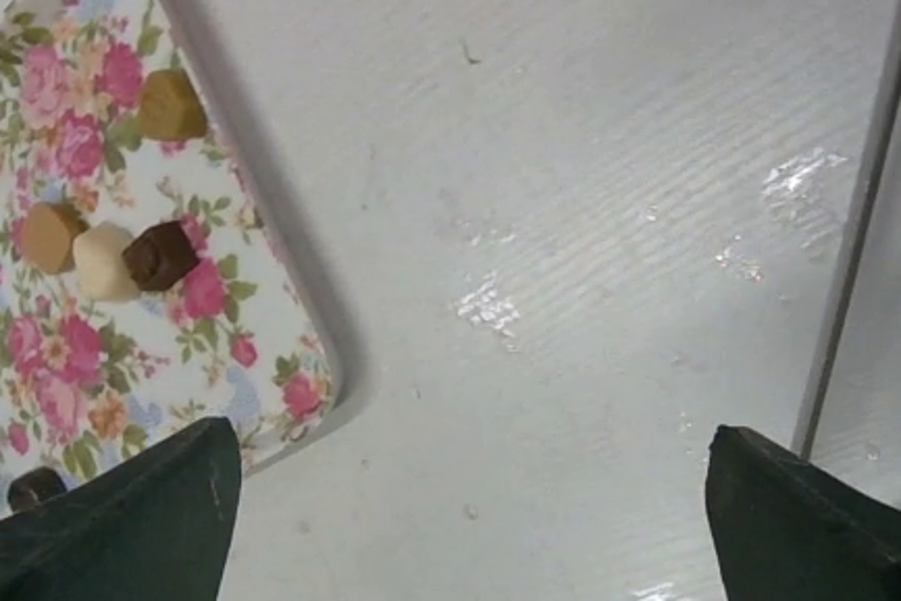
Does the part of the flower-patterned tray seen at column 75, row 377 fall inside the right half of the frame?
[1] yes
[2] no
[2] no

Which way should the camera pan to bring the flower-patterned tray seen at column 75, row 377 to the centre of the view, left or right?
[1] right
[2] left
[2] left

